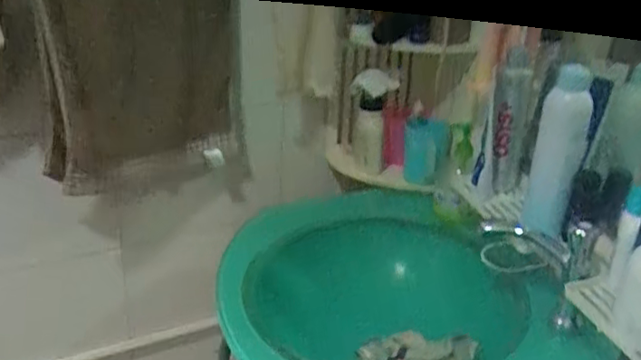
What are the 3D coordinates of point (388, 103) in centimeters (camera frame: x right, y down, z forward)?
(13.5, -15.1, 120.1)

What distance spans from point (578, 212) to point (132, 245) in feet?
2.494

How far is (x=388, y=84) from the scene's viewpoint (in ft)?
3.777

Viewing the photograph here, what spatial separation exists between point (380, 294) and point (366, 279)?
1.61 inches

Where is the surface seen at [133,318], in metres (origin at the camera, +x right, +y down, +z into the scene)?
(-0.392, 0.291, 1.273)

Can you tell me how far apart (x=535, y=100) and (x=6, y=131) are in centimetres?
74.8

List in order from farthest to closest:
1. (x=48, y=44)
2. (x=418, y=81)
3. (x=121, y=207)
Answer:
(x=418, y=81), (x=121, y=207), (x=48, y=44)

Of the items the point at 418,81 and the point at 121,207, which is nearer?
the point at 121,207

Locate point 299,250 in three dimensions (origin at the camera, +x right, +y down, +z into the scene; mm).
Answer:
(-36, 119, 1027)

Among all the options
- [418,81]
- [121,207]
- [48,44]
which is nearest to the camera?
[48,44]

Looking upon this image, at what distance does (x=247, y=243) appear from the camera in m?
0.971

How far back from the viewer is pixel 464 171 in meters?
1.011

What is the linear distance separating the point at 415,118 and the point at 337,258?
11.86 inches

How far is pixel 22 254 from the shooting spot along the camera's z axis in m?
1.057

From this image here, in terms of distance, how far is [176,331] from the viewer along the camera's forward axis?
1.256m

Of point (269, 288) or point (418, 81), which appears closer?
point (269, 288)

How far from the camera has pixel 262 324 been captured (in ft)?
3.364

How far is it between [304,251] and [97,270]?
0.403 metres

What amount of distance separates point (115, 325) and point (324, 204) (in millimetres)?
569

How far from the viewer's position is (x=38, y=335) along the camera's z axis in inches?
48.56

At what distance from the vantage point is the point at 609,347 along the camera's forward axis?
717 millimetres

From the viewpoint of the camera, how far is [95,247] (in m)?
1.076
